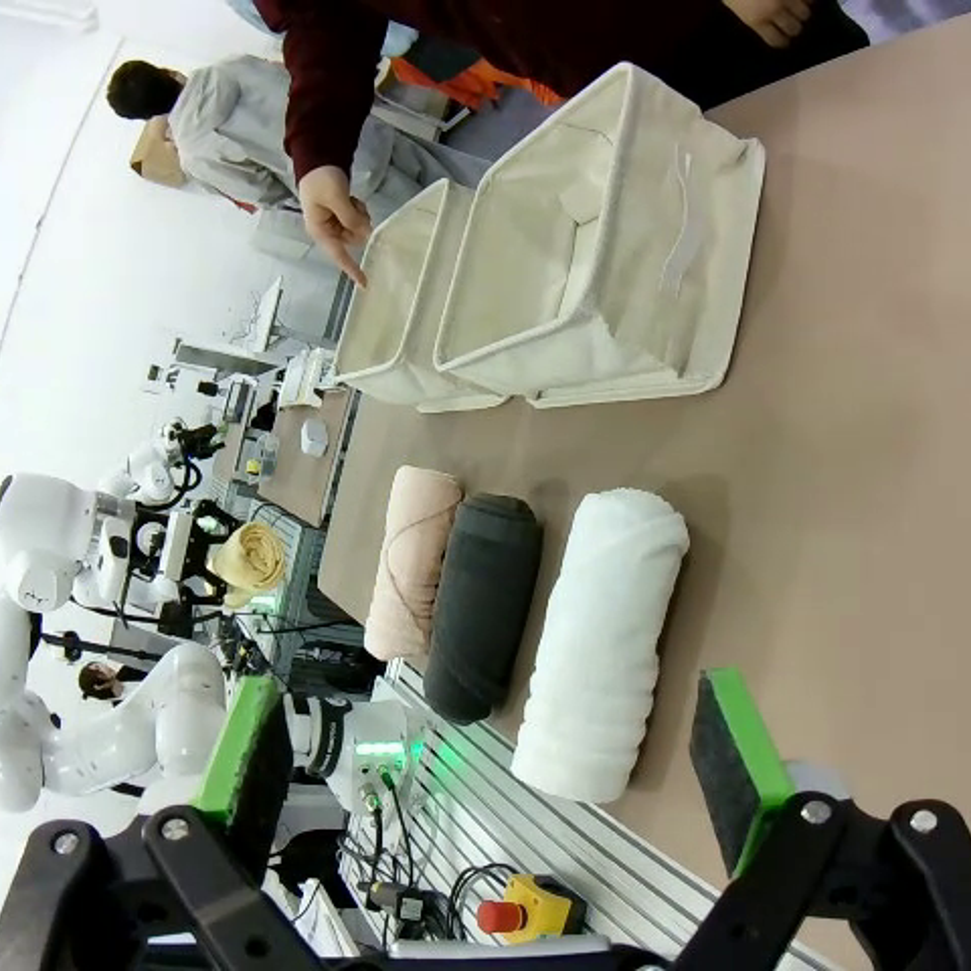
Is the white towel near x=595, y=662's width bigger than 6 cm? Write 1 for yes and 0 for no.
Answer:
1
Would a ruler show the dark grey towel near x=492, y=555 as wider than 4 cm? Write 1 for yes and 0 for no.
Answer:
1
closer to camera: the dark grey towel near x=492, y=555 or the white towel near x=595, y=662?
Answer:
white towel
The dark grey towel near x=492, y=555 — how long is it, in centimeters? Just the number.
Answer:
20.9
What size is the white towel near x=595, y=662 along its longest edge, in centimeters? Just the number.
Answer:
21.1
